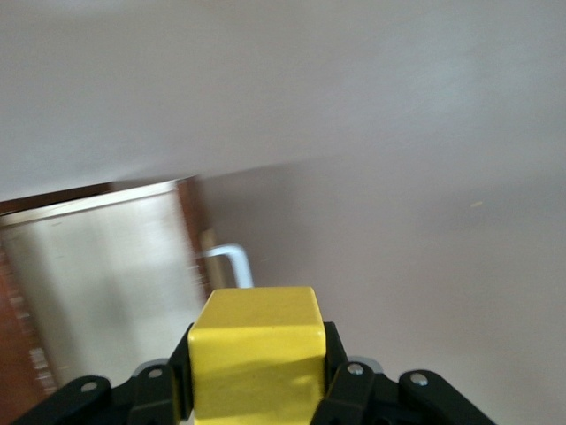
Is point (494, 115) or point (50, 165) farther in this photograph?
point (50, 165)

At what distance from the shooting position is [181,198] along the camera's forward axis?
1.044 ft

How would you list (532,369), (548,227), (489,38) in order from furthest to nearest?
(532,369), (548,227), (489,38)

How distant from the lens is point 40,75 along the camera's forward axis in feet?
1.550

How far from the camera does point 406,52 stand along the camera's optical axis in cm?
44.7

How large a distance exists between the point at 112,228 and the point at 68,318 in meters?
0.121

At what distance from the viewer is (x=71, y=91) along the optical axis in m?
0.474

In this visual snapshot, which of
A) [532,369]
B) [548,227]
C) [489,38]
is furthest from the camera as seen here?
[532,369]

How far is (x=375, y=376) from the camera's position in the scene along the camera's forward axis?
0.112 meters

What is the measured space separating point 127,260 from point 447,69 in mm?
469

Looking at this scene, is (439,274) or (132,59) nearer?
(132,59)

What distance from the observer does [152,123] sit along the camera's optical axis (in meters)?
0.478

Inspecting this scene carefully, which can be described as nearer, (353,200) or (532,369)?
(353,200)

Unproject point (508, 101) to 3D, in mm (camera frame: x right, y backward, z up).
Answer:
(298, -452, 150)

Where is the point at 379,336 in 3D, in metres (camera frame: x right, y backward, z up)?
(0.145, -0.523, -0.187)

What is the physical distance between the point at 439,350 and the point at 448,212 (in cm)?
21.5

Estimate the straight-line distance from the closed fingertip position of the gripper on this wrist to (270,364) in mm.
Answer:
40

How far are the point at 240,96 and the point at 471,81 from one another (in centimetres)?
31.0

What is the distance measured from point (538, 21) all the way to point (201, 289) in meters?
0.524

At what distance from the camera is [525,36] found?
17.19 inches

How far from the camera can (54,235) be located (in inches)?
15.04

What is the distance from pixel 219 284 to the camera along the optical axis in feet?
1.193

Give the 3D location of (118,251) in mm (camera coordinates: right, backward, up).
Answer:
(-190, -389, -43)

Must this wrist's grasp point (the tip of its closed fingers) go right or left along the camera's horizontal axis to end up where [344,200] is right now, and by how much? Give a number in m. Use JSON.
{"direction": "right", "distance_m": 0.095}

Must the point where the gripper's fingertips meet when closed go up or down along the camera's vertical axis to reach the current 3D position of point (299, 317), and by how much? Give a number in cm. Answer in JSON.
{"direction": "up", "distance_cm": 1.9}

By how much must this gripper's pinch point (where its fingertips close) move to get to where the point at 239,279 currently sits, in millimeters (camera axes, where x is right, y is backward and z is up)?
(-39, -203, -10)

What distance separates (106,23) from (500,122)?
547 millimetres
